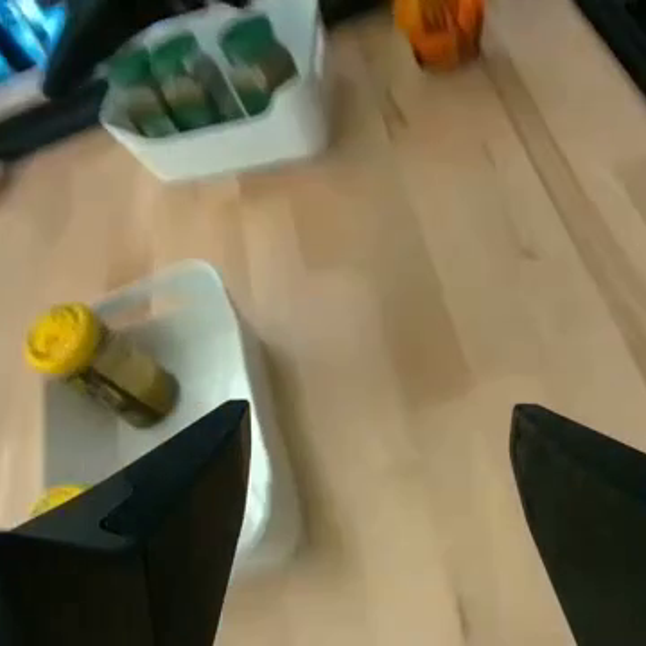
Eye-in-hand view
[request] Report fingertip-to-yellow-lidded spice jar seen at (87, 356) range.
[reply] 28.7 cm
